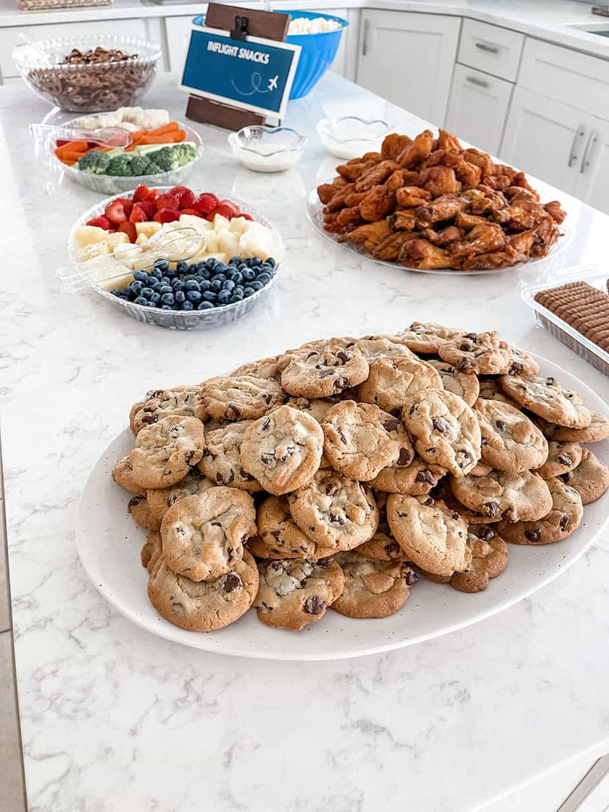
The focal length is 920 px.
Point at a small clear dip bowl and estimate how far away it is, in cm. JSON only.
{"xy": [267, 147], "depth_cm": 146.0}
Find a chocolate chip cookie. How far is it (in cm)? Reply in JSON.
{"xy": [203, 595], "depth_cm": 75.2}
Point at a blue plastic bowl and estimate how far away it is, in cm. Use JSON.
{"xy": [314, 52], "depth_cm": 166.7}
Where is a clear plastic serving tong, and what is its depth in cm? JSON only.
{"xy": [132, 260], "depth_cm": 110.2}
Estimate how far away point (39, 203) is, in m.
1.36
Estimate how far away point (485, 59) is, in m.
2.34
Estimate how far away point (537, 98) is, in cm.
217.7
